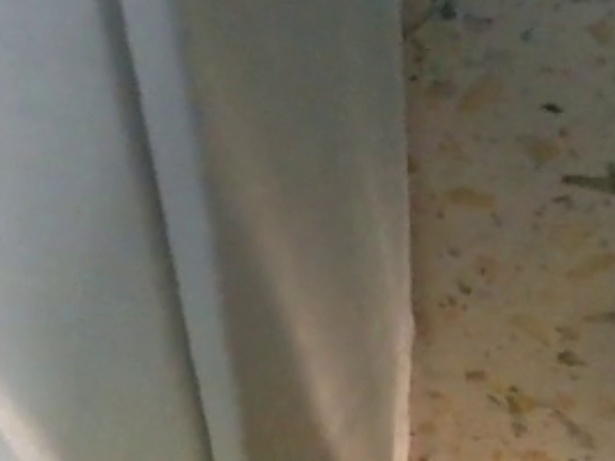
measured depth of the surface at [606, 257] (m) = 0.071
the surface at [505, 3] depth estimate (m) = 0.066
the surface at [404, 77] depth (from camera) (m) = 0.073
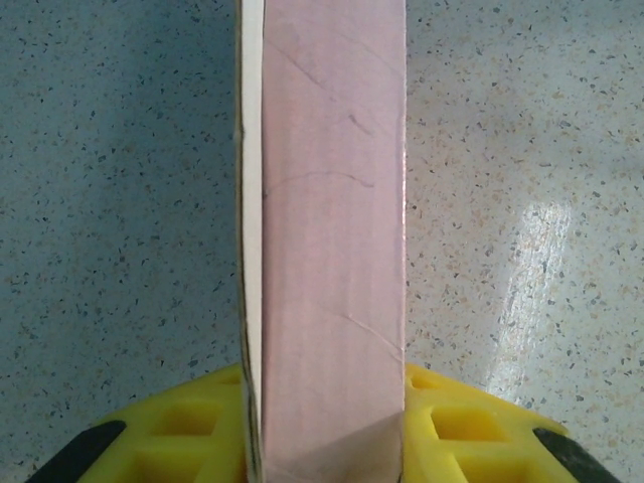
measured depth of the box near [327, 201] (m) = 0.069
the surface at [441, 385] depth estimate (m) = 0.077
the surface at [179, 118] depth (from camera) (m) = 0.219
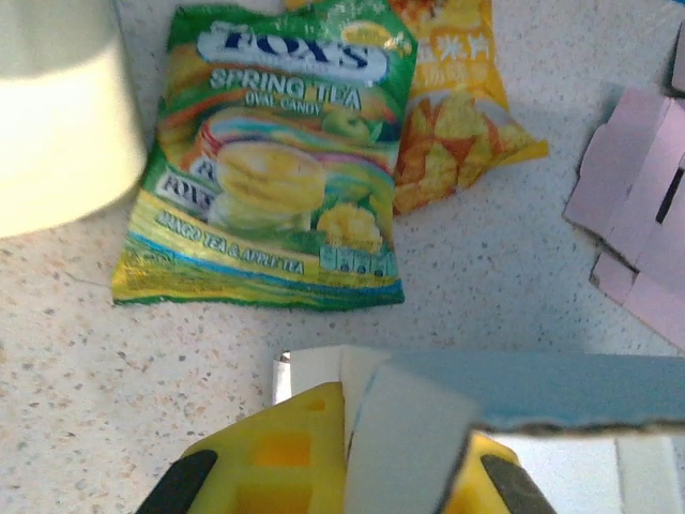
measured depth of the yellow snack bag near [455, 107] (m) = 0.233
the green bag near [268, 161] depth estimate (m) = 0.193
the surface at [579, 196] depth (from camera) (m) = 0.286
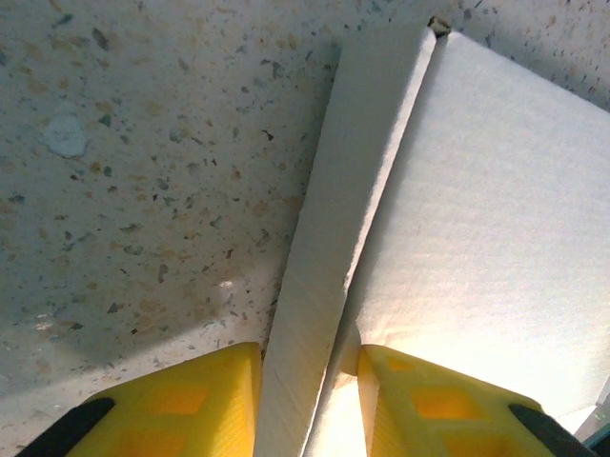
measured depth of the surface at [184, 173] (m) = 0.086
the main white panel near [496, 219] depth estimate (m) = 0.111
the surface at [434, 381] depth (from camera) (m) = 0.070
